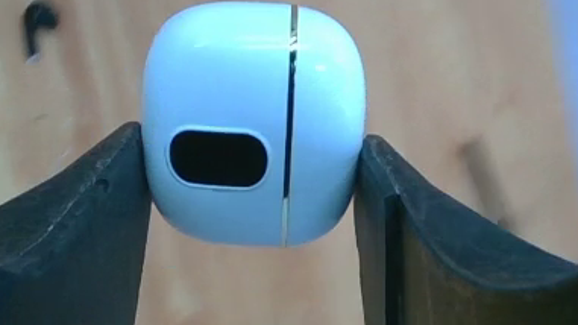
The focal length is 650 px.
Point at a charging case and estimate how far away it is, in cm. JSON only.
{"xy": [255, 75], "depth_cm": 11.9}
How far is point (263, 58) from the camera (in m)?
0.119
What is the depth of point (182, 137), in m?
0.124
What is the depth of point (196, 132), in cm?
12.3
